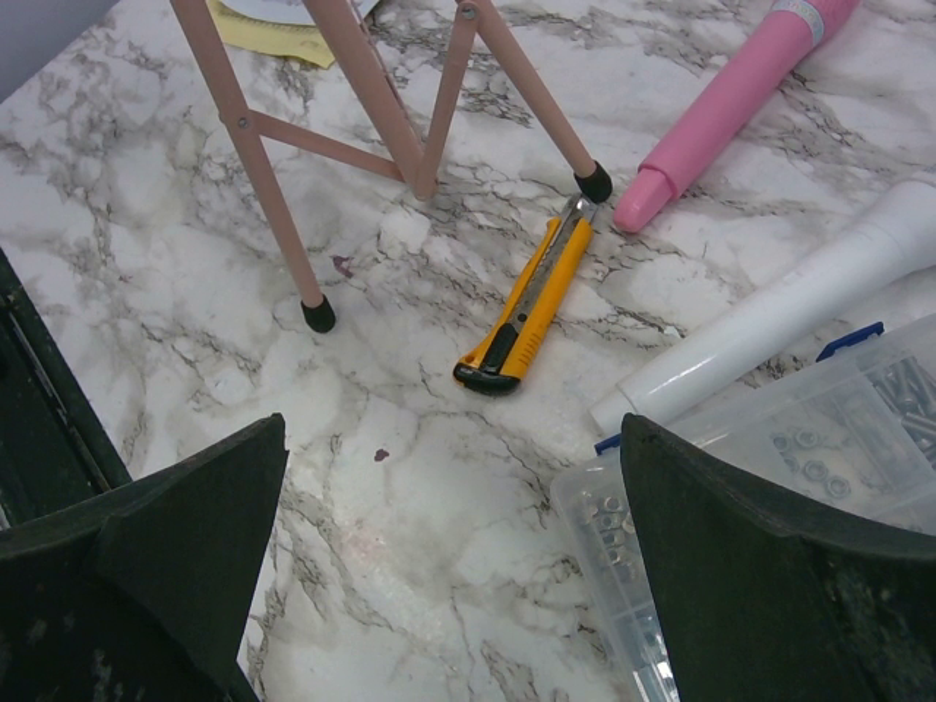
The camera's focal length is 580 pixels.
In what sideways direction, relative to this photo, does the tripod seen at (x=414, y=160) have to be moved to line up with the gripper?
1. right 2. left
1
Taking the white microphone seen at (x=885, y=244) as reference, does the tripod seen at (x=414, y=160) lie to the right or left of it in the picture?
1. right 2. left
2
